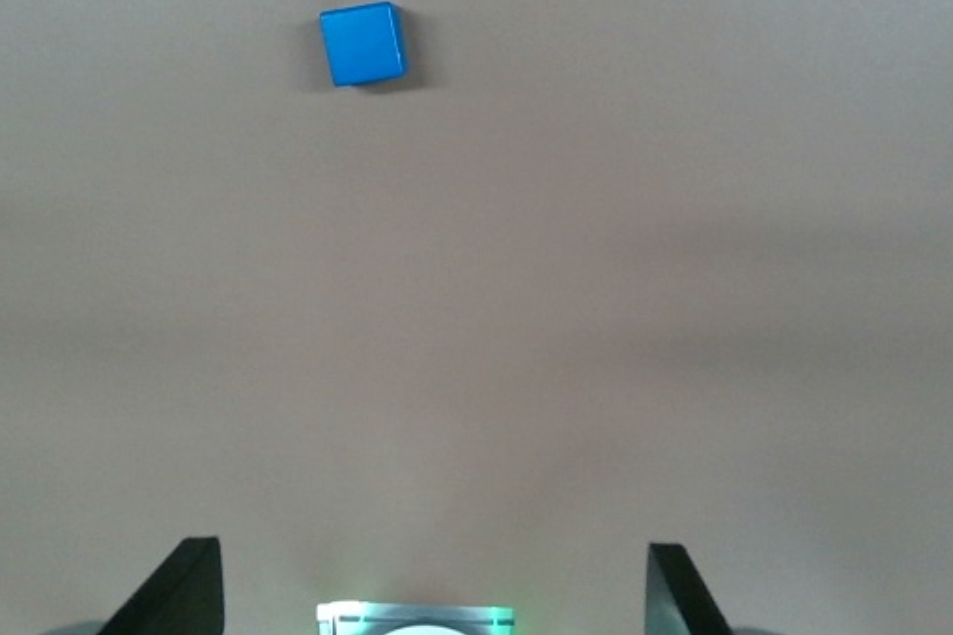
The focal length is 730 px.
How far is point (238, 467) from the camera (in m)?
0.649
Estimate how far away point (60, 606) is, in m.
0.695
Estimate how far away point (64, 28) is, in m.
0.524
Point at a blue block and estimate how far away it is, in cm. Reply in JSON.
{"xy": [363, 36], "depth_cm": 49.0}
